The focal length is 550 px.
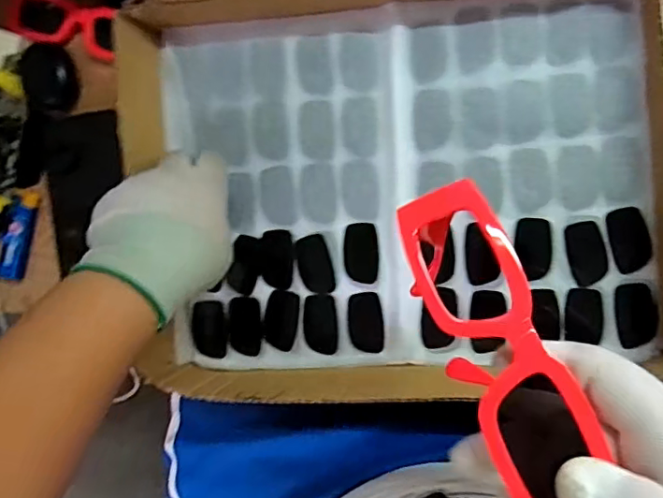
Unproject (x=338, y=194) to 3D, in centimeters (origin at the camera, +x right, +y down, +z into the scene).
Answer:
(0.8, -4.6, 45.8)

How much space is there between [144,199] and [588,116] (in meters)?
0.333

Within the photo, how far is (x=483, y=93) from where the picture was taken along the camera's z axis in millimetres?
421

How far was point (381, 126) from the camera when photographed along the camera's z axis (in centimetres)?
44.7

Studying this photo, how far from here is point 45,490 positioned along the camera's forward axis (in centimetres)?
31.5

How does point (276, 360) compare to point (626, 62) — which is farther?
point (276, 360)

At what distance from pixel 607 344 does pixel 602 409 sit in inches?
8.90

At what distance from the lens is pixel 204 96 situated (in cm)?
48.4

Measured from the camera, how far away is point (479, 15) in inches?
16.66

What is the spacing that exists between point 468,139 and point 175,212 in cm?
22.6

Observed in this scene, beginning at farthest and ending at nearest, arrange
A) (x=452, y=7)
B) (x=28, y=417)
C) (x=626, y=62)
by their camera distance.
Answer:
(x=452, y=7)
(x=626, y=62)
(x=28, y=417)

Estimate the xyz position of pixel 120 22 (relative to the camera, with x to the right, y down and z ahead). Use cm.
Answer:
(-16.0, -17.6, 45.1)

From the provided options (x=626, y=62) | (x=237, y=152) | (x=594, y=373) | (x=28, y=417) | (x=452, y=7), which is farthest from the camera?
(x=237, y=152)

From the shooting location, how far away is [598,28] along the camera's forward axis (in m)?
0.393

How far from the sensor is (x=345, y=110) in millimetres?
454

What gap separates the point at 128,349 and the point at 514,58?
1.120ft

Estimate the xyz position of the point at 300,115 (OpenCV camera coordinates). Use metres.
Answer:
(-0.023, -0.113, 0.468)

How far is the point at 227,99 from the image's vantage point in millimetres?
481

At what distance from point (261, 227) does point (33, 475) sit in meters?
0.236

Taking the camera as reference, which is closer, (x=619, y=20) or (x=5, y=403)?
(x=5, y=403)

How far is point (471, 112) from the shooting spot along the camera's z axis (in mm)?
425

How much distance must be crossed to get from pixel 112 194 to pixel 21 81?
0.216m

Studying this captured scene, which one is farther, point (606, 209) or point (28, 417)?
point (606, 209)
